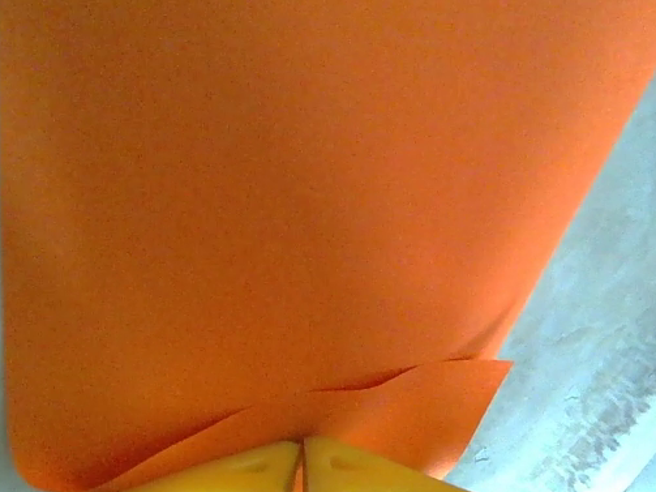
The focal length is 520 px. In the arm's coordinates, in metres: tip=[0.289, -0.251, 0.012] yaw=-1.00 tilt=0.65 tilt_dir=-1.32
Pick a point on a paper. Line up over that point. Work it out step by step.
Paper: pixel (274, 191)
Going straight down, the gripper lands at: (292, 458)
Gap right in the image ≈ -0.003 m
Gap up in the image ≈ 0.055 m
Image right, in the arm's axes = (cos(yaw), sin(yaw)) = (cos(-1.00), sin(-1.00)) = (0.540, -0.841)
Image up, in the arm's axes = (-sin(yaw), cos(yaw)) = (0.841, 0.540)
Move = gap right × image right + gap up × image up = -0.003 × (0.540, -0.841) + 0.055 × (0.841, 0.540) = (0.045, 0.032) m
New position = tip + move = (0.289, -0.251) + (0.045, 0.032) = (0.334, -0.219) m
Distance to move = √(0.045² + 0.032²) = 0.055 m
Lined up before the move (within 0.02 m)? 0.055 ≥ 0.02, so no
